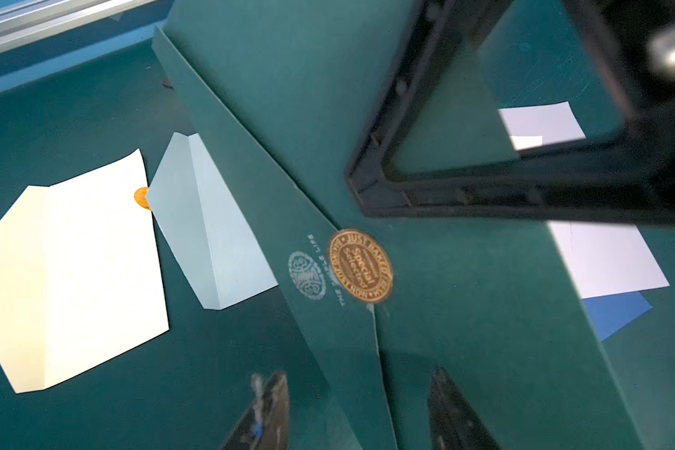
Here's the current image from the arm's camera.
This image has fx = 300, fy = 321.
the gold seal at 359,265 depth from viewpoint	11.1 centimeters
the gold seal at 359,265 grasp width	2.8 centimeters
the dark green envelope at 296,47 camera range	10.0 centimeters
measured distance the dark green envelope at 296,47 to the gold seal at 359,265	7.3 centimeters
